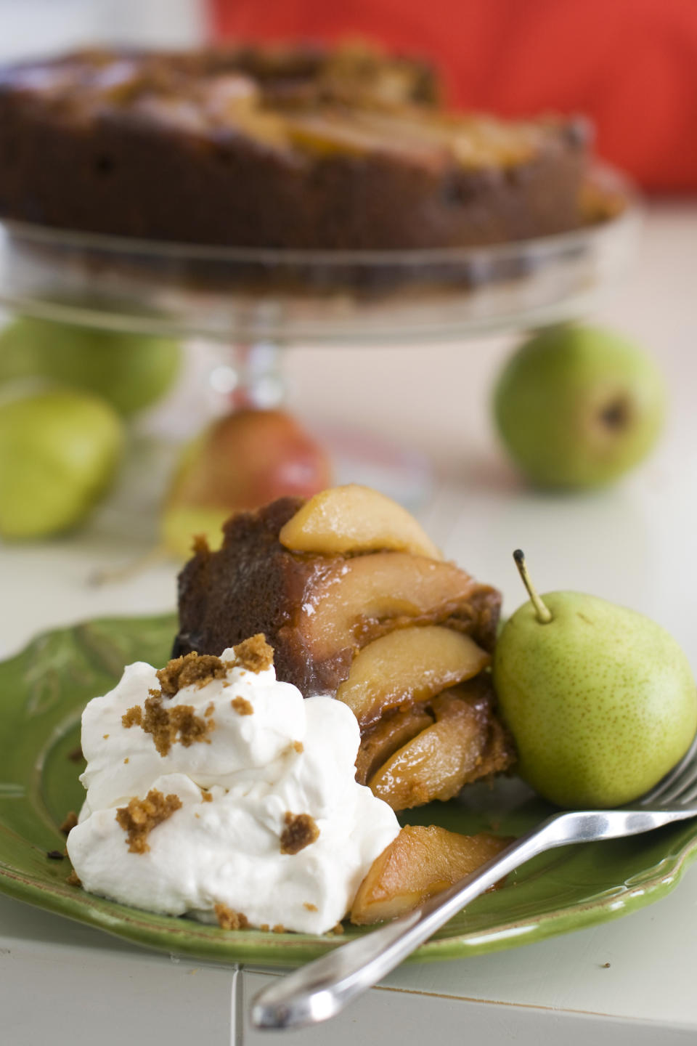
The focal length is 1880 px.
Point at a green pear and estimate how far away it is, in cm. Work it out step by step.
Location: (579, 407)
Opposite edges: (499, 432), (663, 380)
Apparent size = sqrt((663 - 499)**2 + (432 - 380)**2) = 172 px
Physical size ~ 7.3 cm
Depth = focal length * physical size / apparent size = 1880 * 7.3 / 172 = 79.8 cm
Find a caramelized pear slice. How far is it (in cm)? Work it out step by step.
Location: (390, 603)
Opposite edges: (300, 611), (494, 592)
Apparent size = sqrt((494 - 300)**2 + (611 - 592)**2) = 195 px
Physical size ~ 5.0 cm
Depth = focal length * physical size / apparent size = 1880 * 5.0 / 195 = 48.2 cm
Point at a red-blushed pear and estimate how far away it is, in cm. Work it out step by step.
Location: (238, 473)
Opposite edges: (161, 521), (305, 433)
Apparent size = sqrt((305 - 161)**2 + (521 - 433)**2) = 169 px
Physical size ~ 6.7 cm
Depth = focal length * physical size / apparent size = 1880 * 6.7 / 169 = 74.5 cm
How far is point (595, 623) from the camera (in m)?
0.484
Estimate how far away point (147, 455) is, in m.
0.869
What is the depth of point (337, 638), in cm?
46.8
